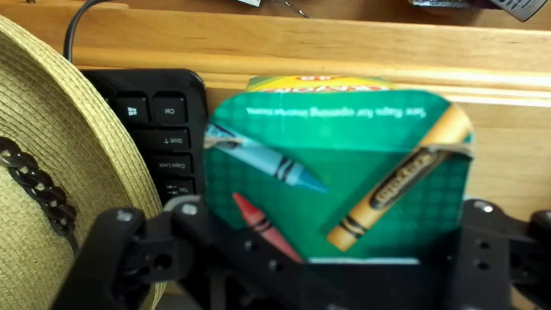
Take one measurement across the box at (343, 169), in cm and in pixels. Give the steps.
Physical size ≈ 6.9 cm
Edge pixels: (205, 167), (467, 172)
Apparent size = √((467 - 205)² + (172 - 167)²) = 262 px
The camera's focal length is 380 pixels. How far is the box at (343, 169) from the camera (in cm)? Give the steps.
Distance from the camera = focal length · physical size / apparent size = 380 · 6.9 / 262 = 10.0 cm
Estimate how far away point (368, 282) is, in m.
0.089
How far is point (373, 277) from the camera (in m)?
0.091
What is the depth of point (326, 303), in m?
0.072
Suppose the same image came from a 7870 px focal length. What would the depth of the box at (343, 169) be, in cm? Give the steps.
Distance from the camera = focal length · physical size / apparent size = 7870 · 6.9 / 262 = 207.3 cm
